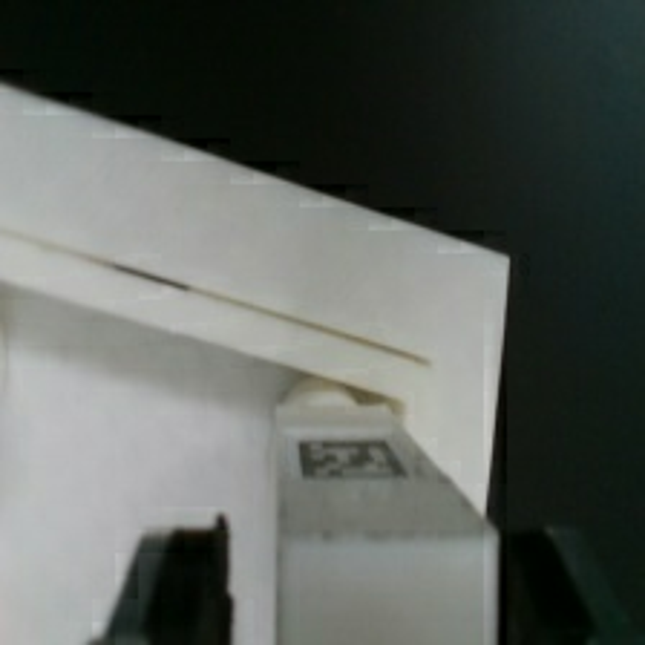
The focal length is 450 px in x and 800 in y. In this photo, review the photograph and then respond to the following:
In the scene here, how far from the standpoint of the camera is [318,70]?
15.0 centimetres

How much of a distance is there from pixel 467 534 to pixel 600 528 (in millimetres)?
134

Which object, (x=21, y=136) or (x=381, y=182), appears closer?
(x=21, y=136)

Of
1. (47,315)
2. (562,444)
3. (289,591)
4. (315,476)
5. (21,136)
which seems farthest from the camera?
(562,444)

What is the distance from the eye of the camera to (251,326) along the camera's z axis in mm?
124

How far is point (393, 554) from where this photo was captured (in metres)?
0.062

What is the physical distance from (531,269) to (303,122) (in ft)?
0.278

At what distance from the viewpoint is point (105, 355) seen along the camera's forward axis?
144mm

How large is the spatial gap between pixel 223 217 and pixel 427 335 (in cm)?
6.0

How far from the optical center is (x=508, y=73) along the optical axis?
0.516 ft

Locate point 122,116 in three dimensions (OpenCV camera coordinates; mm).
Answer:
(-65, -36, 144)

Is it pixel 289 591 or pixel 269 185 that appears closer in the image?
pixel 289 591

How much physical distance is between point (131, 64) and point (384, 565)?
12.5 centimetres

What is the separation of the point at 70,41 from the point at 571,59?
166 mm

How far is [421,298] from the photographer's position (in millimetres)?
130

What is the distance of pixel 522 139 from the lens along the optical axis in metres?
0.159

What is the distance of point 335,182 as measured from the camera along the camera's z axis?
15.2 cm

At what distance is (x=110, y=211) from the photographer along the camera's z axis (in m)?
0.118

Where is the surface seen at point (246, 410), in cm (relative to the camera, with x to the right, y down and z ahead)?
(-2.7, 1.7, 15.0)

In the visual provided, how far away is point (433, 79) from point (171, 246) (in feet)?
0.300

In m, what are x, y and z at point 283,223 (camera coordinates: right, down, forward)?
(-0.012, -0.014, 0.124)

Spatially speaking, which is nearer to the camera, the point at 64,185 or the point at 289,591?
the point at 289,591

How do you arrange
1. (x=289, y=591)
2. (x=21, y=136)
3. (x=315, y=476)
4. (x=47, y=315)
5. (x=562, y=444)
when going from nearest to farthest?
(x=289, y=591) < (x=315, y=476) < (x=21, y=136) < (x=47, y=315) < (x=562, y=444)
